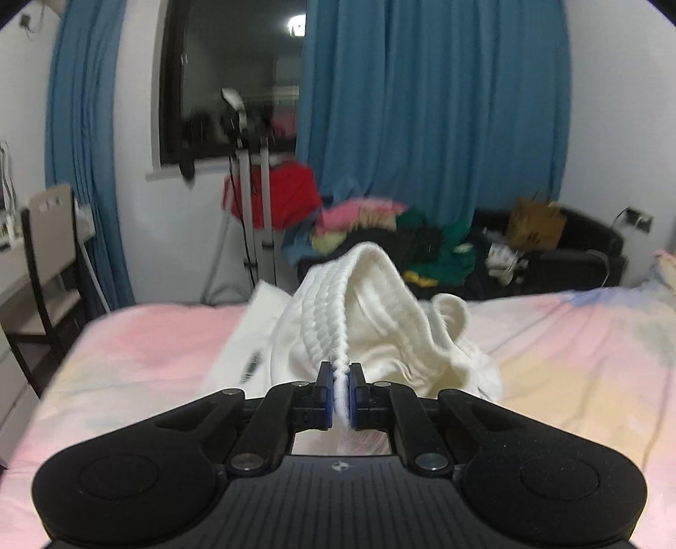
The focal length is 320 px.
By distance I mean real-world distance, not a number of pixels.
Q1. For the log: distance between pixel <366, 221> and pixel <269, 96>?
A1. Somewhere around 38.2 inches.

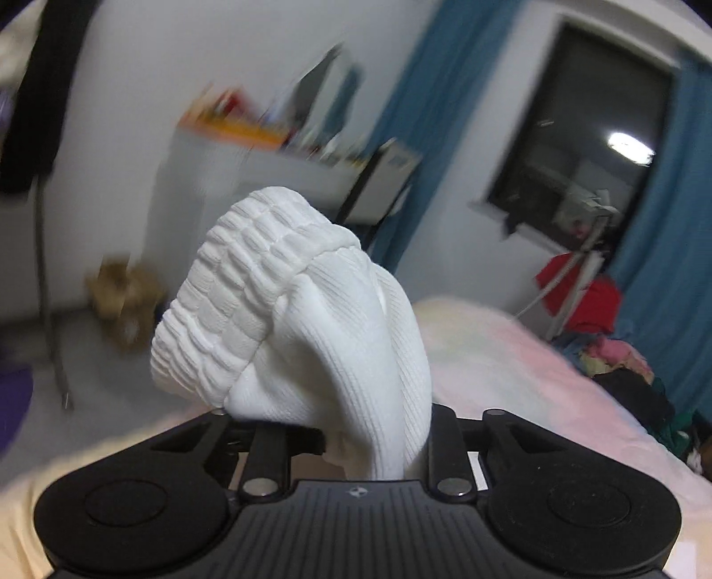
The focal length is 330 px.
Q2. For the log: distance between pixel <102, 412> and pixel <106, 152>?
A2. Somewhere around 37.5 inches.

